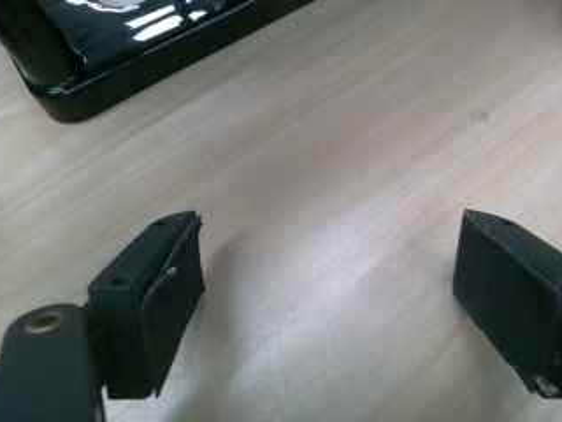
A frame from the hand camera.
Question: Tell me how far into the scene point column 215, row 148 sits, measured from the camera. (Unit: m)
Answer: 0.130 m

Question: Checking: how far is point column 432, row 113 from my camera right now? (Unit: m)
Answer: 0.132 m

Question: Which of the two, point column 43, row 16 or point column 331, row 85, is further from the camera?
Answer: point column 331, row 85

Question: So how far away from us is point column 188, row 115 in this picture? (Unit: m)
Answer: 0.138 m

Question: Check whether the distance from the camera to point column 120, row 164 is below 0.097 m.
Answer: no

Question: In this picture, how far from the camera is point column 425, row 102? (Unit: m)
Answer: 0.134 m

Question: Based on this photo, what's the distance between point column 432, row 113 and point column 43, row 16? (Unit: m)
Answer: 0.128 m

